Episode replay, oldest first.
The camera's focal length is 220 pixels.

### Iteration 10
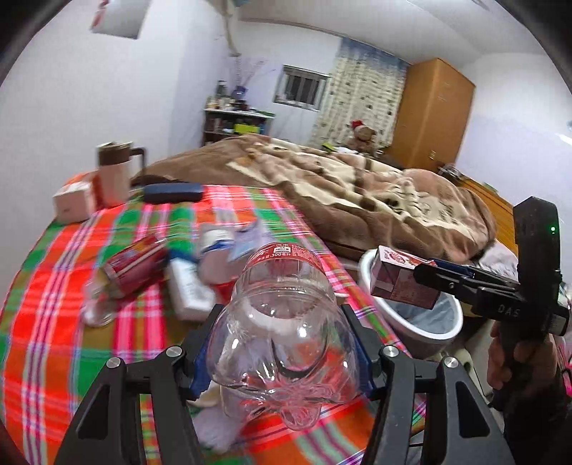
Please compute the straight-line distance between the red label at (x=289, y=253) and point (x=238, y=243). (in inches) As the crow flies, the red label at (x=289, y=253) to point (x=238, y=243) is 5.1 in.
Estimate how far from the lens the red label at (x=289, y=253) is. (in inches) The distance from the camera to the red label at (x=289, y=253) is 4.8 in.

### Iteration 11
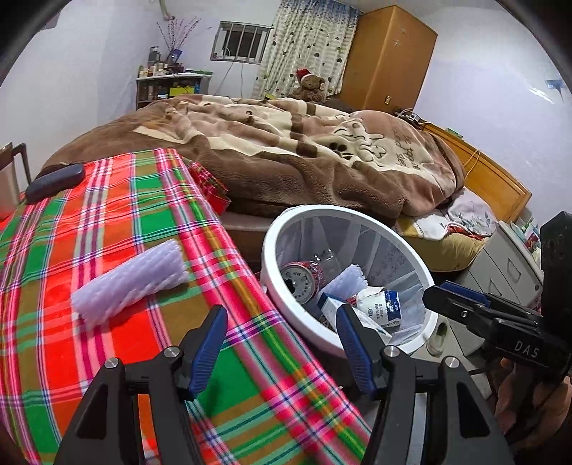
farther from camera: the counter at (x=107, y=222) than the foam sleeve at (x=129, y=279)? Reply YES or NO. YES.
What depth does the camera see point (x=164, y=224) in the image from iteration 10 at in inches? The photo places point (x=164, y=224) in the image from iteration 10 at a depth of 14.0 in.
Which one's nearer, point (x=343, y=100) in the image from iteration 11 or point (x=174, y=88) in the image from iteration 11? Point (x=343, y=100) in the image from iteration 11 and point (x=174, y=88) in the image from iteration 11 differ in depth, and the closer of them is point (x=174, y=88) in the image from iteration 11.

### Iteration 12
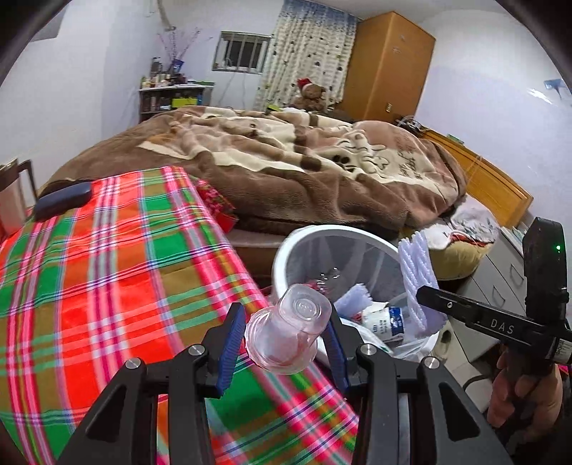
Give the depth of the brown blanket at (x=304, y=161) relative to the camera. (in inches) The range from the camera to the brown blanket at (x=304, y=161) is 29.8 in.
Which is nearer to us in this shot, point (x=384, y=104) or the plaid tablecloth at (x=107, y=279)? Comparing how far point (x=384, y=104) and the plaid tablecloth at (x=107, y=279) are from the camera, the nearer is the plaid tablecloth at (x=107, y=279).
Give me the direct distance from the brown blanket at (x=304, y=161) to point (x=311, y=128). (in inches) The distance of the brown blanket at (x=304, y=161) from point (x=311, y=128) is about 14.6 in.
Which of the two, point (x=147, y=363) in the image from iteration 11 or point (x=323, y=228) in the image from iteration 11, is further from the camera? Between point (x=323, y=228) in the image from iteration 11 and point (x=147, y=363) in the image from iteration 11, the one that lies farther from the camera is point (x=323, y=228) in the image from iteration 11.
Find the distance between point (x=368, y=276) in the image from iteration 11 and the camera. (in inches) Point (x=368, y=276) in the image from iteration 11 sits 14.8 in from the camera.
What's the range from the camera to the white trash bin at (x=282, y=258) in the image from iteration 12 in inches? From where the picture was taken, the white trash bin at (x=282, y=258) in the image from iteration 12 is about 10.5 in away.
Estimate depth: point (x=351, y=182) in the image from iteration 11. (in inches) The scene depth at point (x=351, y=182) in the image from iteration 11 is 22.5 in.
